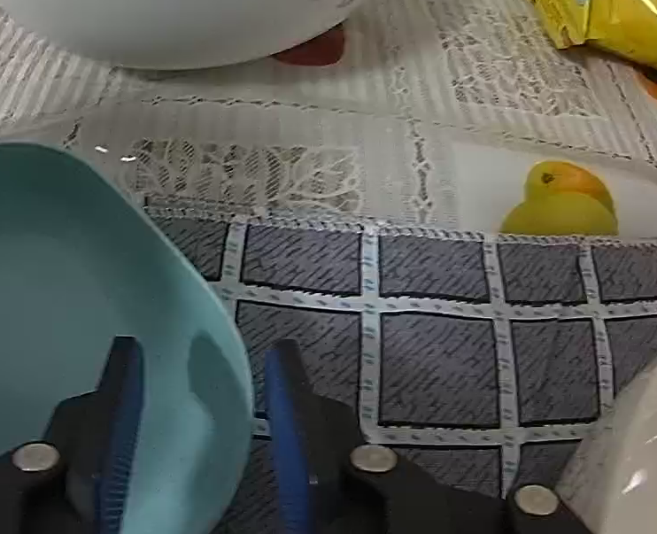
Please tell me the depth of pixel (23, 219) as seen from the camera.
148 millimetres
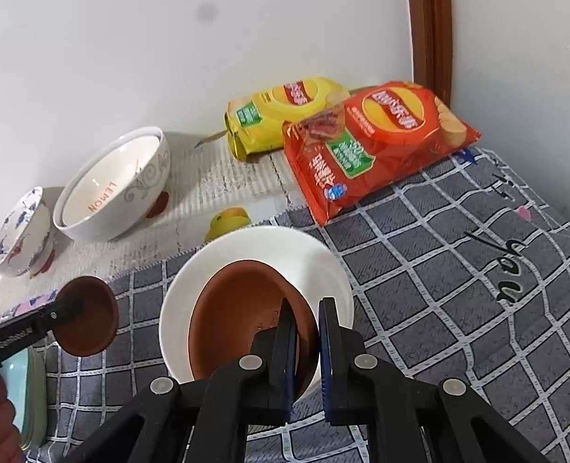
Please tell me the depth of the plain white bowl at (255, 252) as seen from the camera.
202 millimetres
